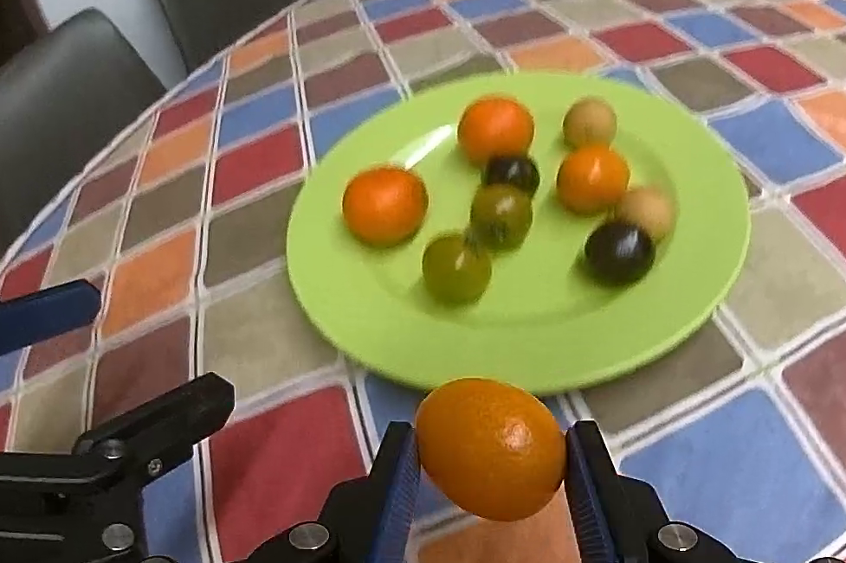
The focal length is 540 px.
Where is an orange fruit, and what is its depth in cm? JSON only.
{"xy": [490, 444], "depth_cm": 11.3}
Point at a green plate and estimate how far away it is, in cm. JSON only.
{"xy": [543, 330], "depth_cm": 20.5}
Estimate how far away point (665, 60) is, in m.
0.356
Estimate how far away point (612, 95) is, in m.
0.294
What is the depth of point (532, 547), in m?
0.163
